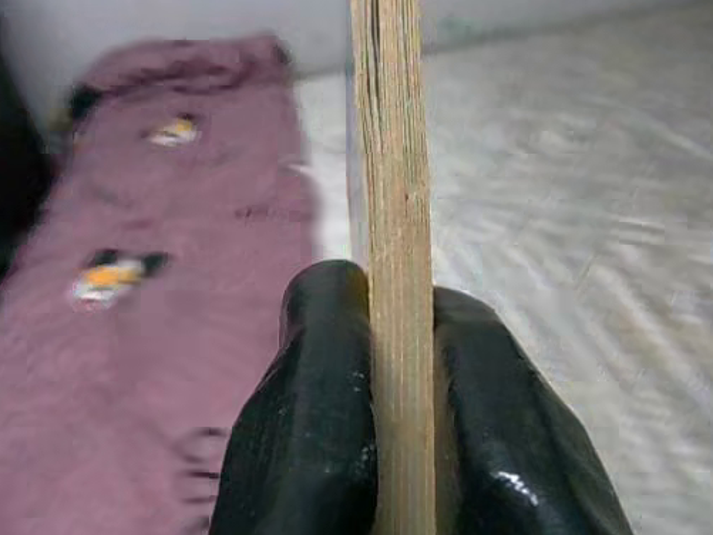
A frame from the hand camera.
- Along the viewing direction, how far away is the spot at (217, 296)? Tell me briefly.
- I'd say 68.6 cm.
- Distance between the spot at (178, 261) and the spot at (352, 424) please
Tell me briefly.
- I'd say 74.2 cm.
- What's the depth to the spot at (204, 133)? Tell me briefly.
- Estimated at 108.7 cm.
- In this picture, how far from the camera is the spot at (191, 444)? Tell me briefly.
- Somewhere near 50.7 cm.
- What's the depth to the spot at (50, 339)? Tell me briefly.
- Somewhere near 67.7 cm.
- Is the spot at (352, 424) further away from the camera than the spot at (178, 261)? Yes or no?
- No.
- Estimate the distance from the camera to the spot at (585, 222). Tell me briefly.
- It's 74.1 cm away.
